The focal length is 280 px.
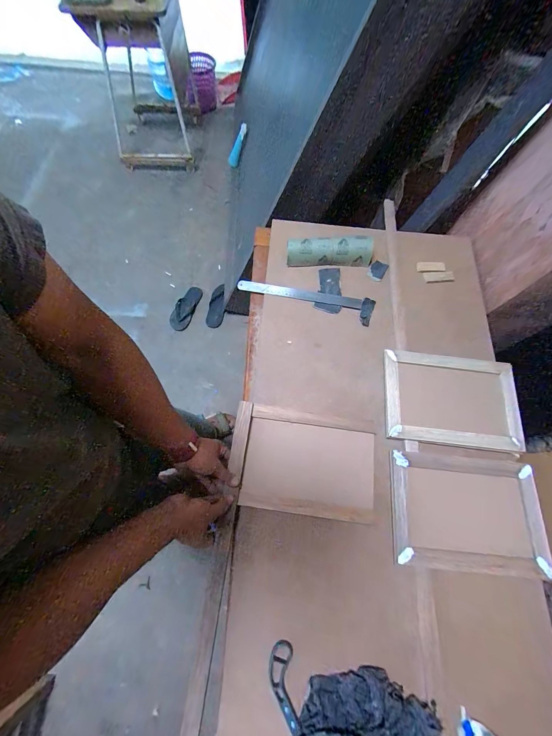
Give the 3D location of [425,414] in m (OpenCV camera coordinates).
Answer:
(0.346, 0.108, 0.658)

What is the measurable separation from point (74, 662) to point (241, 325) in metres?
1.547

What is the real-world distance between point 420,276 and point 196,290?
122.2 centimetres

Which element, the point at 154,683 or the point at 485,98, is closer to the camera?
the point at 485,98

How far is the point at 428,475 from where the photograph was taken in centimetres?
59.2

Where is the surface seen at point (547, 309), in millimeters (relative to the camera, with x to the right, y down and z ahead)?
(697, -150, 728)

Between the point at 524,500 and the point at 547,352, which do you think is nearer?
the point at 524,500

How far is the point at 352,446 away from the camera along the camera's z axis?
62.1 centimetres

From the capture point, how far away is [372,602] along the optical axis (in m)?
0.528

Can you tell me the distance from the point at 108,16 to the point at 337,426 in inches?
80.96

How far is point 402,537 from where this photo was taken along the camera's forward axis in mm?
544

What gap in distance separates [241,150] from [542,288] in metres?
1.822

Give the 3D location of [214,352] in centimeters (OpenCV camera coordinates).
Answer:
(-33.0, -8.6, 152.5)

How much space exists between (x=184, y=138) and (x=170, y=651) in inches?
107.57

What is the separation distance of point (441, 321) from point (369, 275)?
8.72 inches

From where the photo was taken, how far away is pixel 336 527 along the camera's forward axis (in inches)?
22.19

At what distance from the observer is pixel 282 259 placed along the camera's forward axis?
78.7 centimetres

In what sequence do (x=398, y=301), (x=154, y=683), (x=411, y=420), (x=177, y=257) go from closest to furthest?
(x=411, y=420) < (x=398, y=301) < (x=154, y=683) < (x=177, y=257)

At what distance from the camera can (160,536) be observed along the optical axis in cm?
44.2

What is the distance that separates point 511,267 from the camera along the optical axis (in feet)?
2.499

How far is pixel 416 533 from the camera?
550 millimetres

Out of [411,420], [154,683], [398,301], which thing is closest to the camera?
[411,420]

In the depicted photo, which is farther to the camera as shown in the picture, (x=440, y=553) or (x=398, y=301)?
(x=398, y=301)
